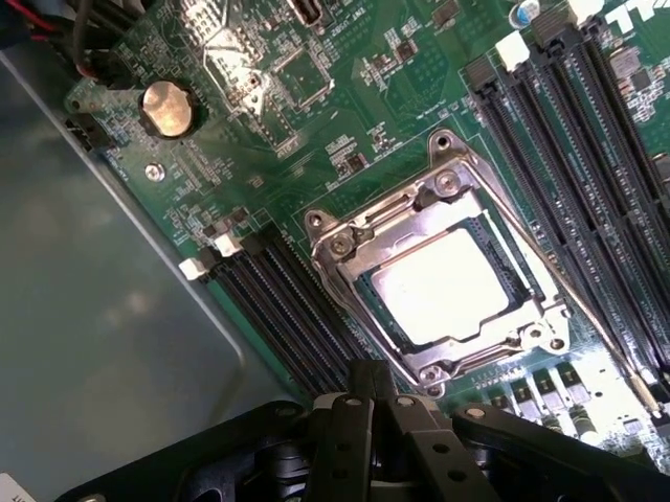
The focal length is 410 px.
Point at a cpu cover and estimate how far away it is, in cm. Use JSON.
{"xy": [397, 233], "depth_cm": 15.3}
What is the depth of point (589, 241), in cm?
14.5
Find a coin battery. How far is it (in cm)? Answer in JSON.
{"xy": [169, 108], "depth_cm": 15.3}
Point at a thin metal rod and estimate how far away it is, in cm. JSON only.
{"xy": [619, 356], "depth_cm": 16.1}
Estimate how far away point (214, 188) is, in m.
0.168
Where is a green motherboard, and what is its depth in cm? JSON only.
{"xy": [345, 116], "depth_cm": 14.7}
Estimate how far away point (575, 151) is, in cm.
13.5
